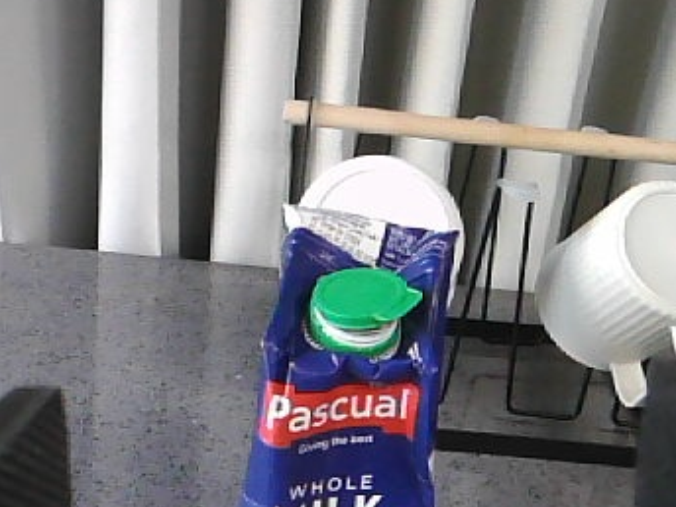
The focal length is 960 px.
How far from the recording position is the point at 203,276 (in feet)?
2.317

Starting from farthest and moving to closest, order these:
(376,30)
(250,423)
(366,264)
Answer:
1. (376,30)
2. (250,423)
3. (366,264)

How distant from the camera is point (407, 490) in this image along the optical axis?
313mm

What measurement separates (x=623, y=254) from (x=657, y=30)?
0.287 m

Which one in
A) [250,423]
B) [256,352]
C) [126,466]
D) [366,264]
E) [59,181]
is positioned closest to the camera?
[366,264]

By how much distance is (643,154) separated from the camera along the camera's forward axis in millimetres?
534

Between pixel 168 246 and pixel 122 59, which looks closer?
pixel 122 59

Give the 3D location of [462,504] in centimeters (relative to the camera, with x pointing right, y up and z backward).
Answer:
(6.6, -13.1, -51.4)

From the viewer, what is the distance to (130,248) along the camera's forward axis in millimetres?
727

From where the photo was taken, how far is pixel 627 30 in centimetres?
67.6

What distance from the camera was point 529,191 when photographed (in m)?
0.490

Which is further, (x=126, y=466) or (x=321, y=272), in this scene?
(x=126, y=466)

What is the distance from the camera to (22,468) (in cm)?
9.4

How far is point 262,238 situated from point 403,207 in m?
0.267

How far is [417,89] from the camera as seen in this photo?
26.42 inches

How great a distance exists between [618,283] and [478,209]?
0.813ft

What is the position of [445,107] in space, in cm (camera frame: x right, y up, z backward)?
(7.5, 10.3, -67.1)

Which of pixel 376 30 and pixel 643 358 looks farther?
pixel 376 30

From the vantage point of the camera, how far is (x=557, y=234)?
718mm

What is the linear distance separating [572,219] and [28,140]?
1.252 feet

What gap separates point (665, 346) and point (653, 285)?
0.172ft

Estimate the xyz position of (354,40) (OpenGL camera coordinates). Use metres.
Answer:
(0.011, 0.146, -0.654)

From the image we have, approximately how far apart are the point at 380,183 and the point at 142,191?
0.905 ft
